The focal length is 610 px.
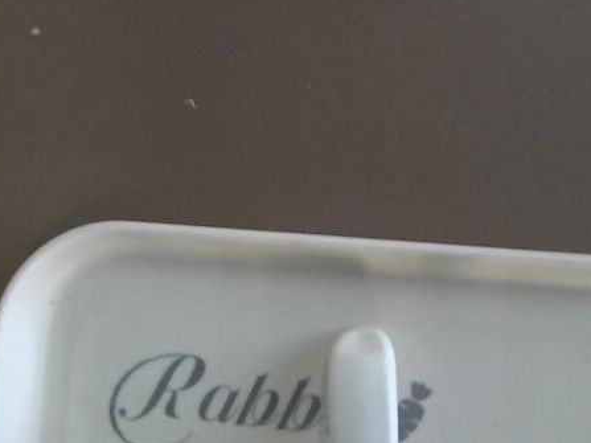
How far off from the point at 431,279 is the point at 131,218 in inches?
3.35

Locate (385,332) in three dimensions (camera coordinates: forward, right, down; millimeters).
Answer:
(161, 24, 29)

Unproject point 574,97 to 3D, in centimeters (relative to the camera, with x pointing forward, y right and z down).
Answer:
(15.7, 7.3, -3.3)

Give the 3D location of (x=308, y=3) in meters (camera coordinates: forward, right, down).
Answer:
(0.168, 0.004, -0.060)

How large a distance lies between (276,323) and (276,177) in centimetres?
4.0

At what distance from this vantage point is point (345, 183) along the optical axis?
16.6 cm

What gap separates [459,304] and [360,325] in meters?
0.03

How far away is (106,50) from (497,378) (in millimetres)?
141

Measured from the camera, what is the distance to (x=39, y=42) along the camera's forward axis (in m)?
0.18

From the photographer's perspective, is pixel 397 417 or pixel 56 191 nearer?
pixel 397 417

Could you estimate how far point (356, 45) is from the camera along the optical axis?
0.17m

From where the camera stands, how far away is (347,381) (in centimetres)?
15.8

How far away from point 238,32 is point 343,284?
0.249 ft

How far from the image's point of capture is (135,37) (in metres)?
0.18

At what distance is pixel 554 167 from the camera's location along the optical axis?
0.16 metres

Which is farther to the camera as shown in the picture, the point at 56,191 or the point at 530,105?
the point at 56,191

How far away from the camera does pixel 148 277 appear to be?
0.17 meters

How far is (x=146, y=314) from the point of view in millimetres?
171

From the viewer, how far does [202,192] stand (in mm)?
172

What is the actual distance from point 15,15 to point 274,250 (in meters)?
0.10
